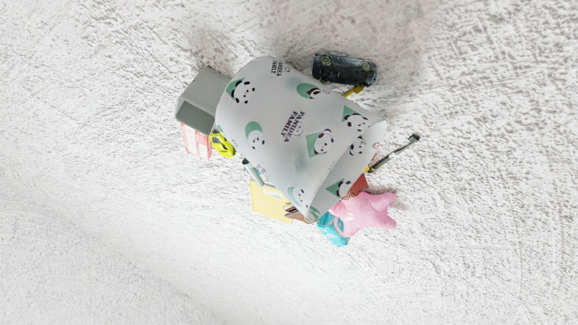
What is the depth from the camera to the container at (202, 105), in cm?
91.6
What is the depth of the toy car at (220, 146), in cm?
113.5
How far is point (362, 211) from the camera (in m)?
1.052
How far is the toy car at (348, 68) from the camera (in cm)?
76.0
